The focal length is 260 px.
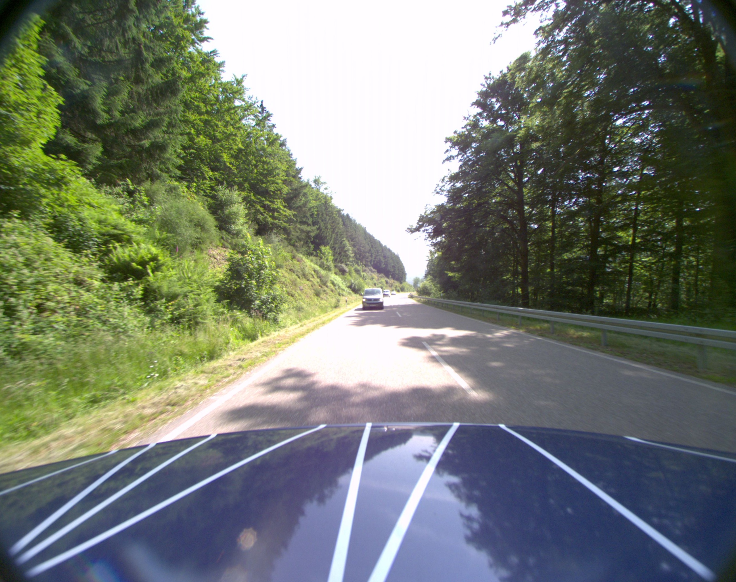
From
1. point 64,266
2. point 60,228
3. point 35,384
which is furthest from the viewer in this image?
point 60,228

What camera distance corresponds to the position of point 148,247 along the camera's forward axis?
375 inches

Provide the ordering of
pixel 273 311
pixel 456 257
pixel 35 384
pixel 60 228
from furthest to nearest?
pixel 456 257 → pixel 273 311 → pixel 60 228 → pixel 35 384

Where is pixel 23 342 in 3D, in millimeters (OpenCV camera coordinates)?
(-6099, 854, 4563)

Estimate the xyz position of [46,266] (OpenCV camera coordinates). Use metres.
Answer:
(-7.20, -0.60, 5.76)

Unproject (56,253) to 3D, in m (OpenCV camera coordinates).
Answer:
(-7.45, -0.96, 6.16)

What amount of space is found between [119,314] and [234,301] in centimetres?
568

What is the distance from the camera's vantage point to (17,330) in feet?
15.5

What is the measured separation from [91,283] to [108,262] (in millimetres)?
1215

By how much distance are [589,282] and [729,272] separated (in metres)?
12.6

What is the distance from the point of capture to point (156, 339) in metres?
6.80

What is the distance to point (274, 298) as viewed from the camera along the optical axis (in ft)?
40.3

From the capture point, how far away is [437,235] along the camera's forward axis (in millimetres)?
30251

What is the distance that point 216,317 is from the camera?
9.50 metres

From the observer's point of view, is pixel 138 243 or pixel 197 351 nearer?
pixel 197 351

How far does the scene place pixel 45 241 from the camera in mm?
6608

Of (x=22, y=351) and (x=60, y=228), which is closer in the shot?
(x=22, y=351)

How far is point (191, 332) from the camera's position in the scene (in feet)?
24.8

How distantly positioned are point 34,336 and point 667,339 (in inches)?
480

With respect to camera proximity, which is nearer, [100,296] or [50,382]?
[50,382]

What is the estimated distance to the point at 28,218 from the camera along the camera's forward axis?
6.50 meters

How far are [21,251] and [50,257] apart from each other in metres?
0.41

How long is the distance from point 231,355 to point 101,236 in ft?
17.2
